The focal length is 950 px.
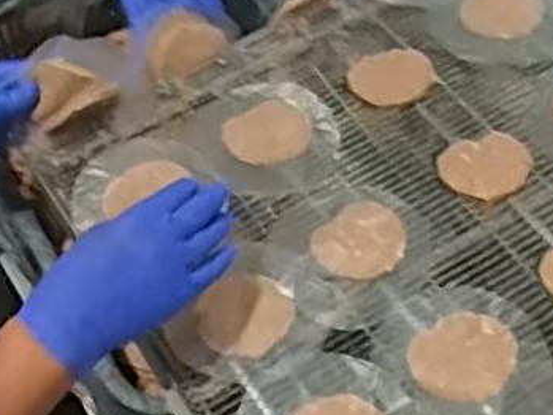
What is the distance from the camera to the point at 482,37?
87.0 centimetres

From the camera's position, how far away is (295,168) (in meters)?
0.795

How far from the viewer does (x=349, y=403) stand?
65.3cm

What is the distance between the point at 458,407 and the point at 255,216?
0.216 m

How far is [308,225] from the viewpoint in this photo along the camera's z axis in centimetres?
74.5

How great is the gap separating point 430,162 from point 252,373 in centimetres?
23.9

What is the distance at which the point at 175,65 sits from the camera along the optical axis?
867 millimetres

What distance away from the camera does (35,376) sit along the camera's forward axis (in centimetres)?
57.9

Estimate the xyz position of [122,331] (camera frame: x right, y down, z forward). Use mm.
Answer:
(-100, 81, 609)

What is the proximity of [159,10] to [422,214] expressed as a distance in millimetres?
303

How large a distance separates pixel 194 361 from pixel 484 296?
21.7 centimetres

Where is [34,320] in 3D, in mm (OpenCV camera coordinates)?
(-158, 74, 608)

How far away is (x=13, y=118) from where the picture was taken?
2.792 ft

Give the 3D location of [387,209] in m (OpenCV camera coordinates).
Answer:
(0.084, 0.003, 0.743)

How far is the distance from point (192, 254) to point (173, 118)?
0.219 m

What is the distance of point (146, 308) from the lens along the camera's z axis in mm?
608

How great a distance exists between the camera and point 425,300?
27.78 inches
